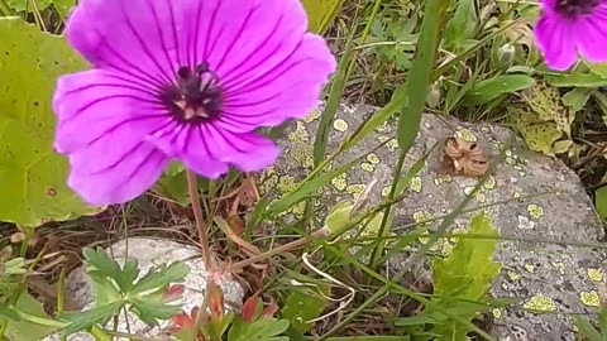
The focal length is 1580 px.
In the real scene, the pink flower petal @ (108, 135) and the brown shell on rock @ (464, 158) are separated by 111mm, point to point.
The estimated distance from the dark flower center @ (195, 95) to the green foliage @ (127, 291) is 32mm.
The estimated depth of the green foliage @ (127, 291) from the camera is 207mm.
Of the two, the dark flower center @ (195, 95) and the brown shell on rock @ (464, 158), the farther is the brown shell on rock.
